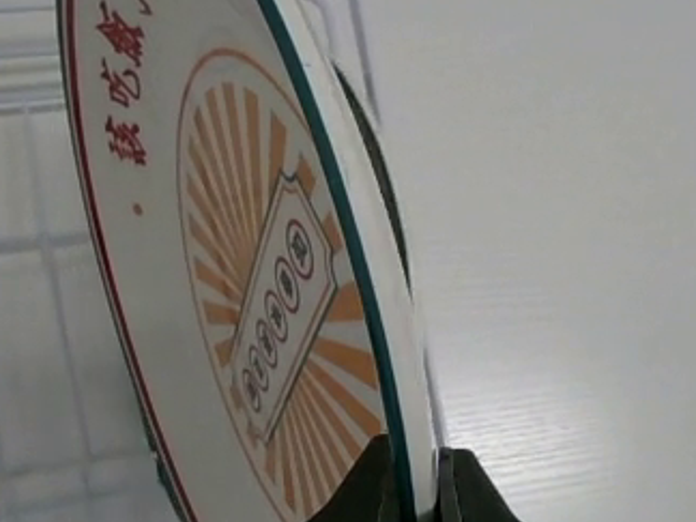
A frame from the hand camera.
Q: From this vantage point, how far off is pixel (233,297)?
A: 21.9 cm
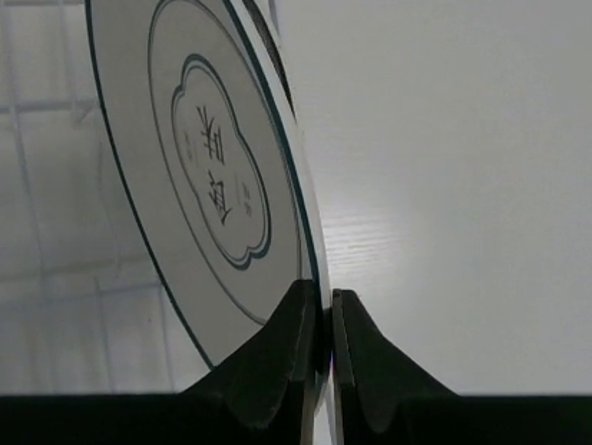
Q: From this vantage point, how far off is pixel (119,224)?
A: 34.8 cm
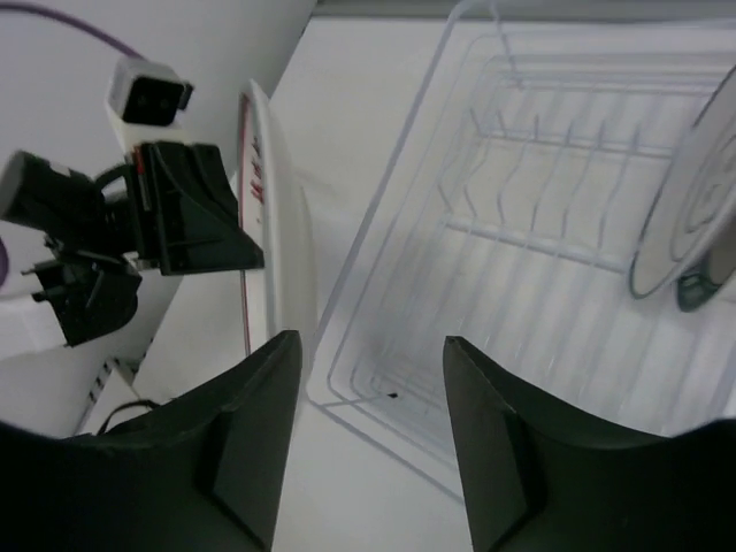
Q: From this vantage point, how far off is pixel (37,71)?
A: 61.6 cm
